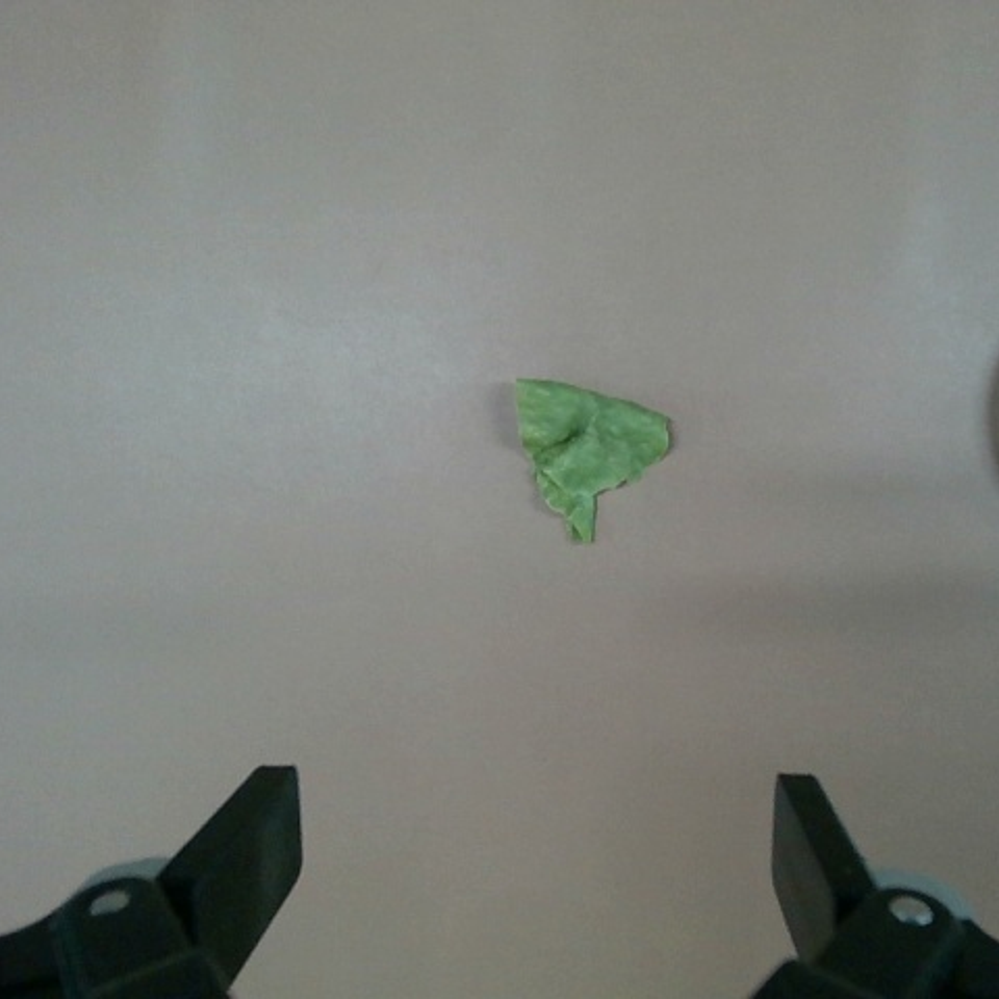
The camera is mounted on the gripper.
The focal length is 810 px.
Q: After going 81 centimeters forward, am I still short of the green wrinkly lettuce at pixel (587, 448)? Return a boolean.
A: false
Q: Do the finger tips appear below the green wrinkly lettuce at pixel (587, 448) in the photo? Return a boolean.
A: true
